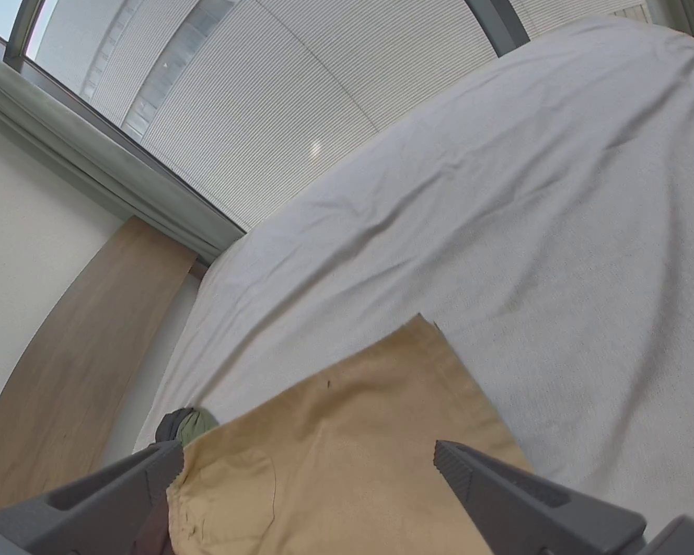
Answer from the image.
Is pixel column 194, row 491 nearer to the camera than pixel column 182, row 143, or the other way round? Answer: pixel column 194, row 491
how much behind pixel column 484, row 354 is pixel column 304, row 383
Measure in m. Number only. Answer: 0.073
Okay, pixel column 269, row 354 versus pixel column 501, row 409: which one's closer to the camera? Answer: pixel column 501, row 409
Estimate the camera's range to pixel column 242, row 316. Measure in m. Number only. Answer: 0.650
